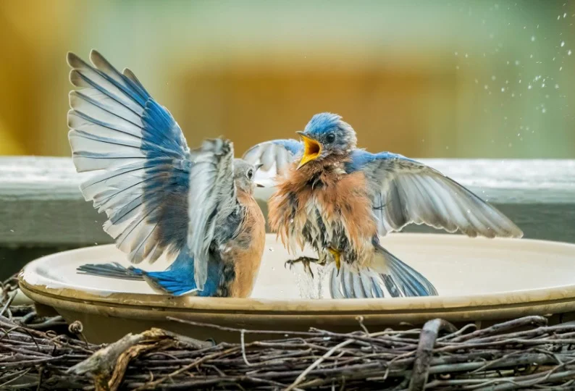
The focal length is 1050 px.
Let me know the depth of the bird with open beak seen at (363, 206).
A: 35.2 centimetres
B: 19.5 centimetres
C: 63.5 centimetres
D: 114.5 centimetres
-> C: 63.5 centimetres
